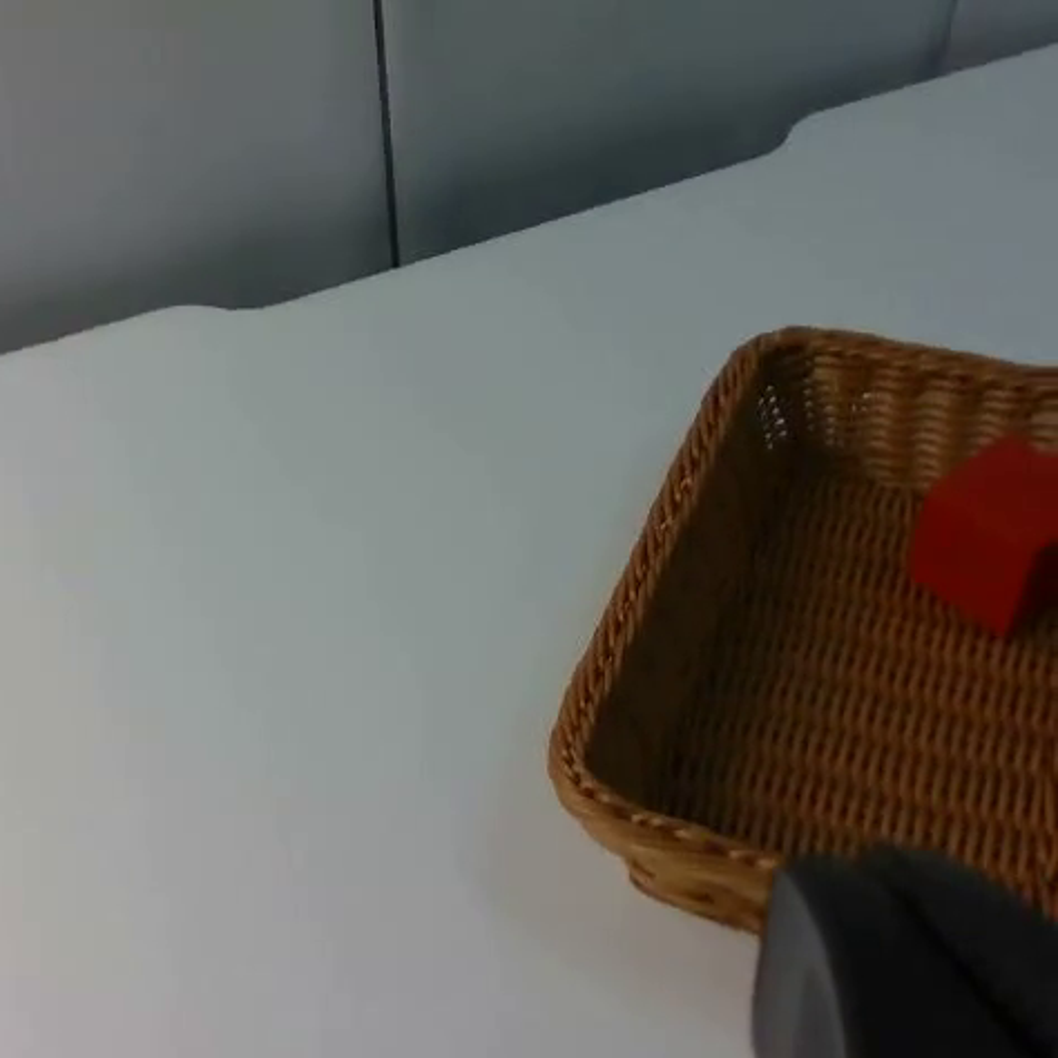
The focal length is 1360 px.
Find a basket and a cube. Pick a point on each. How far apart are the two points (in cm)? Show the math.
Basket: at (679, 666), depth ≈ 53.8 cm
Cube: at (989, 532), depth ≈ 53.5 cm
Gap across the image ≈ 13.0 cm
Depth gap = 53.8 - 53.5 = 0.3 cm
Distance = sqrt(gap across the image^2 + depth gap^2) = sqrt(13.0^2 + 0.3^2) = 13.0 cm
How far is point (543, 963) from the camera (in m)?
0.480
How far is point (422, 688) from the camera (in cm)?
57.2
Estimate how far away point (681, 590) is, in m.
0.539
